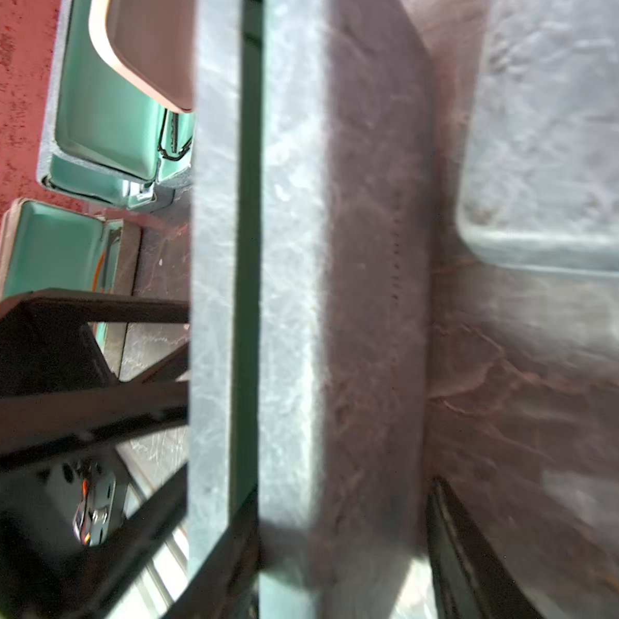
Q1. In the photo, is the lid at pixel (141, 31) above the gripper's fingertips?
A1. yes

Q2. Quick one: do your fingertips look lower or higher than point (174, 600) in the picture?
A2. higher

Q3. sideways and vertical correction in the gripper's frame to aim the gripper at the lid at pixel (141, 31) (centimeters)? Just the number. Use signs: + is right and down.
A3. -12.1, -12.9

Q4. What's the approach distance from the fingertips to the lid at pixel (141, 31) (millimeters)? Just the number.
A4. 178

